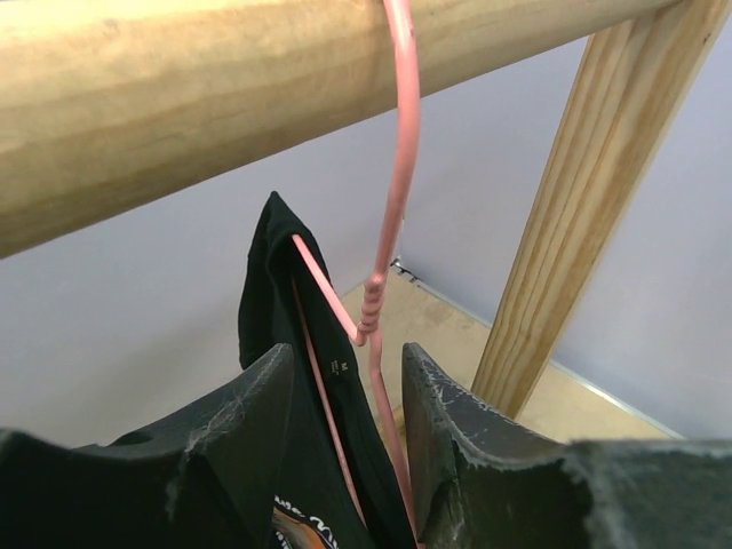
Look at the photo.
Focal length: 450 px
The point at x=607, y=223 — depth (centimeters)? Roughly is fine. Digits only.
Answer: 24
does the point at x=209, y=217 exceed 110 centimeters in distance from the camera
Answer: No.
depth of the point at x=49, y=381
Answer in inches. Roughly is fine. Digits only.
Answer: 18
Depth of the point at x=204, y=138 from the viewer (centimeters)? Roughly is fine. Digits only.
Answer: 6
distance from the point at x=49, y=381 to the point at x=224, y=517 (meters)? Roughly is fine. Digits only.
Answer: 0.49
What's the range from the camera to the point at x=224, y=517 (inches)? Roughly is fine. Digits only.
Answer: 3
